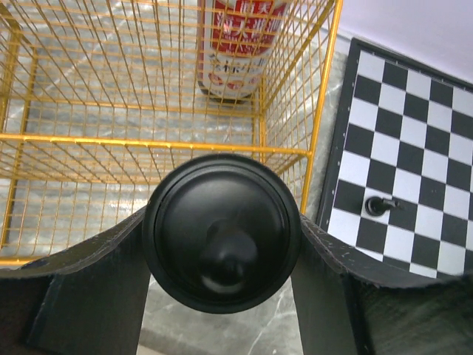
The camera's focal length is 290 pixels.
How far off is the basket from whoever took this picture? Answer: roughly 32.3 centimeters
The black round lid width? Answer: roughly 6.1 centimeters
